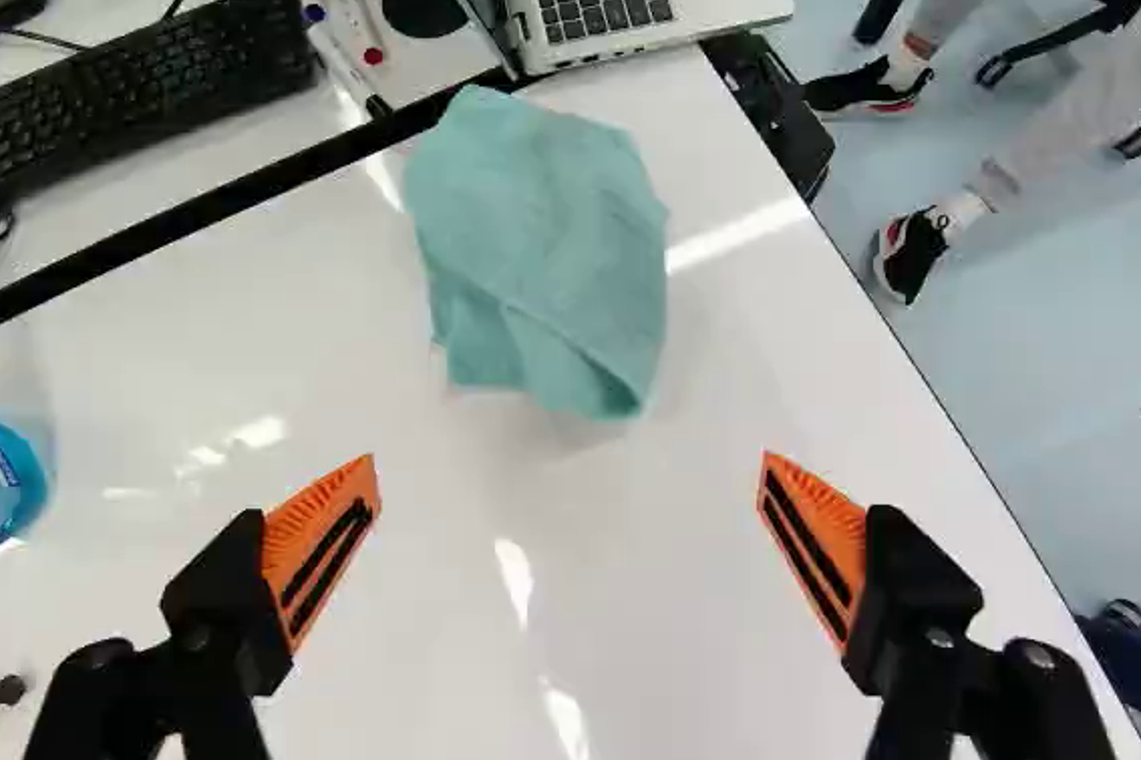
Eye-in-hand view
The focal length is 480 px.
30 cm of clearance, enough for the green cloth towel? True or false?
True

